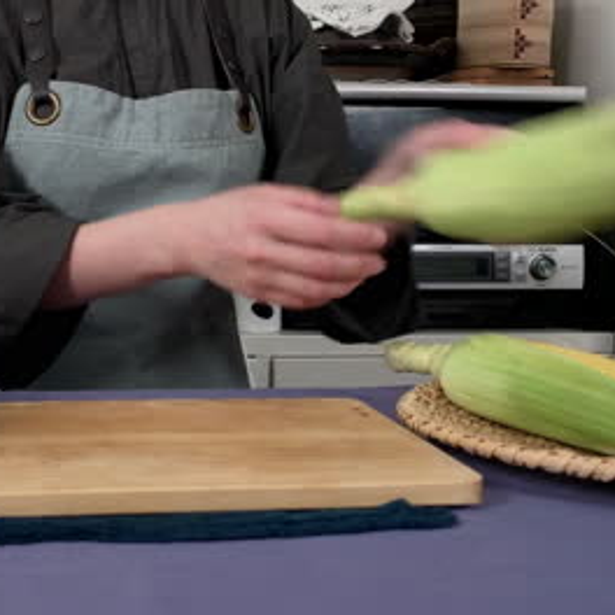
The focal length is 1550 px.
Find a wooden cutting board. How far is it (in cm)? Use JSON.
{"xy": [138, 460], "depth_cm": 95.6}
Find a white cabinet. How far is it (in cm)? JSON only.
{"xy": [262, 357], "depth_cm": 167.2}
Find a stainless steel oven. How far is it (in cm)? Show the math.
Pixel: (481, 266)
Edges: (345, 85), (611, 331)
Size in the image = √((611 - 345)² + (331 - 85)²) = 362 px
Physical size ≈ 40.0 cm
Distance from the camera = focal length · physical size / size in the image = 1550 · 40.0 / 362 = 171.3 cm
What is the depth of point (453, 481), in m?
0.927
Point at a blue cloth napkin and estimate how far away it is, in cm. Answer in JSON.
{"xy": [175, 525], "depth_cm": 88.7}
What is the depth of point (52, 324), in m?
1.132
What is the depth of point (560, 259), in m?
1.711
